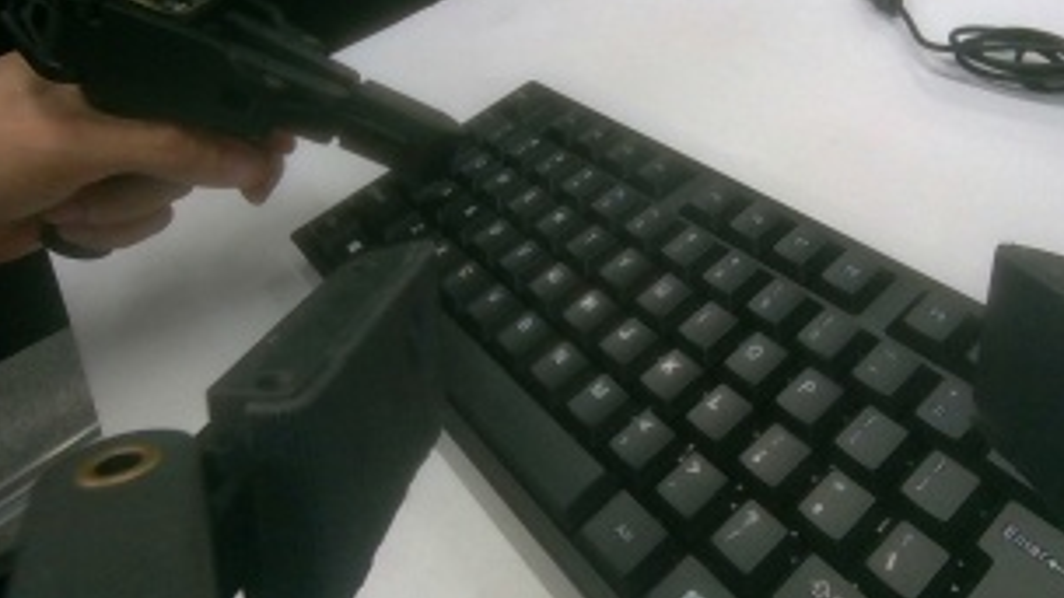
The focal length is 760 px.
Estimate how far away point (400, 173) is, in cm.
29.1
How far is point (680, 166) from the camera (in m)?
0.277
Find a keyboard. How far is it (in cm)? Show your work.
Position in the image: (708, 365)
Endpoints: (582, 589), (950, 288)
Size in the image = √((950 − 582)² + (589 − 288)²) = 475 px
Real size ≈ 12.6 cm
Depth = focal length × real size ÷ size in the image = 760 × 12.6 ÷ 475 = 20.2 cm
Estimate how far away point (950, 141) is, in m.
0.293
